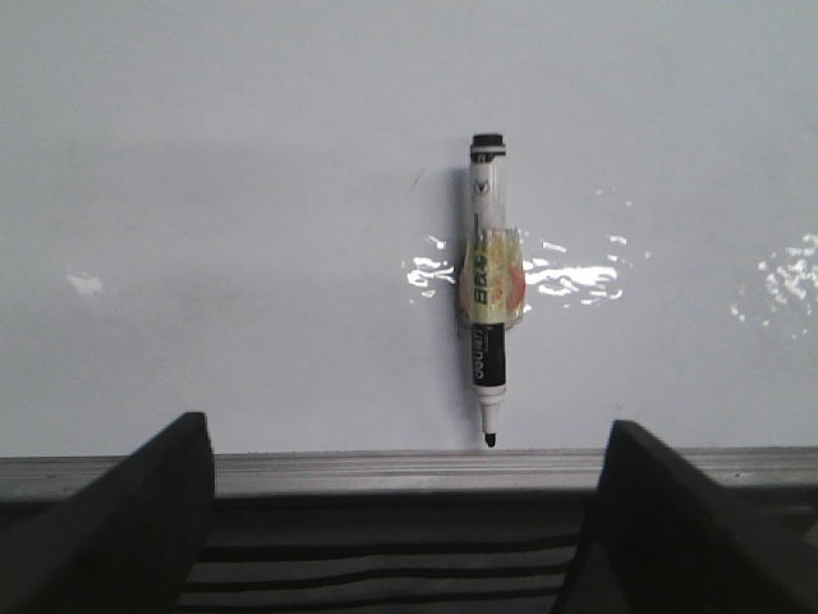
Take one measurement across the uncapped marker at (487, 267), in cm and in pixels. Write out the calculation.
Physical span ≈ 13.5 cm
Edge pixels: (485, 134), (491, 446)
Span in pixels = √((491 - 485)² + (446 - 134)²) = 312 px
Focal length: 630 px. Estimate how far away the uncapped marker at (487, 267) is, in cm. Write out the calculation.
Depth = focal length × physical span / span in pixels = 630 × 13.5 / 312 = 27.3 cm
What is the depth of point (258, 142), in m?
0.280
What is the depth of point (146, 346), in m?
0.284
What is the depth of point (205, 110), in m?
0.278
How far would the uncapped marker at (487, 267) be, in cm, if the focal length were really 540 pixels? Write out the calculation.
Depth = focal length × physical span / span in pixels = 540 × 13.5 / 312 = 23.4 cm
